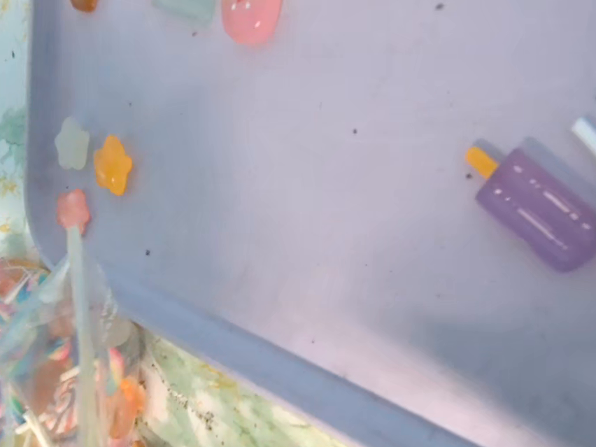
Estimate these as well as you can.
[request] The surface at <29, 285> closer than the surface at <186, 305>?
[reply] no
[request] The surface at <468, 127> closer than the surface at <179, 96>?
[reply] yes
[request] The surface at <179, 171> closer than the surface at <560, 269>?
[reply] no
[request] distance camera the surface at <578, 271>
Answer in a sentence.
[reply] The depth at the surface at <578, 271> is 4.2 inches.
[request] So how far is the surface at <179, 171> from the surface at <578, 271>? Answer in a sentence.
[reply] Going straight from the surface at <179, 171> to the surface at <578, 271> covers 5.1 inches.
